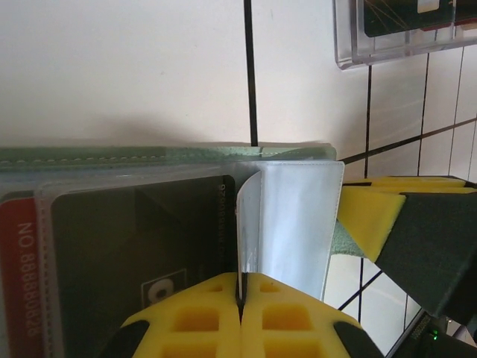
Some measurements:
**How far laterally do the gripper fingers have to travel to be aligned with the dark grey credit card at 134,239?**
Around 1.3 in left.

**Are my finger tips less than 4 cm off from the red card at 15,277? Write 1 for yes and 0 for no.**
0

